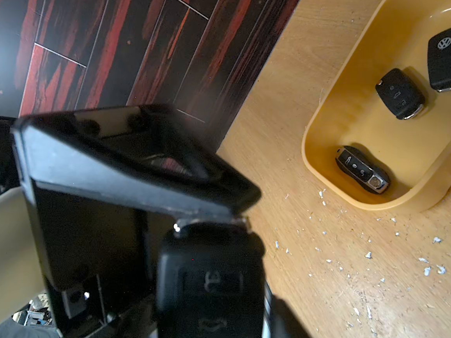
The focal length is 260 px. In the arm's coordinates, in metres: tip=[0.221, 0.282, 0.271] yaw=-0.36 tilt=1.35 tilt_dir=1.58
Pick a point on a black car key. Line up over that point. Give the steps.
Black car key: pixel (207, 298)
Going straight down, the gripper lands at: (203, 315)
Offset right in the image ≈ 0.014 m
Offset up in the image ≈ 0.001 m
Image right, in the arm's axes = (cos(yaw), sin(yaw)) = (cos(-0.36), sin(-0.36)) = (0.936, -0.352)
Image up, in the arm's axes = (-sin(yaw), cos(yaw)) = (0.352, 0.936)
Move = offset right × image right + offset up × image up = 0.014 × (0.936, -0.352) + 0.001 × (0.352, 0.936) = (0.013, -0.004) m
Target = tip + move = (0.221, 0.282) + (0.013, -0.004) = (0.234, 0.278) m
Distance to move = √(0.013² + (-0.004)²) = 0.014 m
Lined up before moving (within 0.02 m)? 0.014 < 0.02, so yes
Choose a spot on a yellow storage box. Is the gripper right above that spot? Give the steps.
Yellow storage box: pixel (313, 128)
Going straight down, the gripper lands at: (203, 315)
Offset right in the image ≈ -0.042 m (measured in the arm's xy plane; from this camera angle, the point appears right of the landing spot)
Offset up in the image ≈ 0.244 m
Image right, in the arm's axes = (cos(yaw), sin(yaw)) = (cos(-0.36), sin(-0.36)) = (0.936, -0.352)
Image up, in the arm's axes = (-sin(yaw), cos(yaw)) = (0.352, 0.936)
Move = offset right × image right + offset up × image up = -0.042 × (0.936, -0.352) + 0.244 × (0.352, 0.936) = (0.047, 0.243) m
Target = tip + move = (0.221, 0.282) + (0.047, 0.243) = (0.268, 0.525) m
Distance to move = √(0.047² + 0.243²) = 0.248 m
Lined up (within 0.02 m)? 0.248 ≥ 0.02, so no
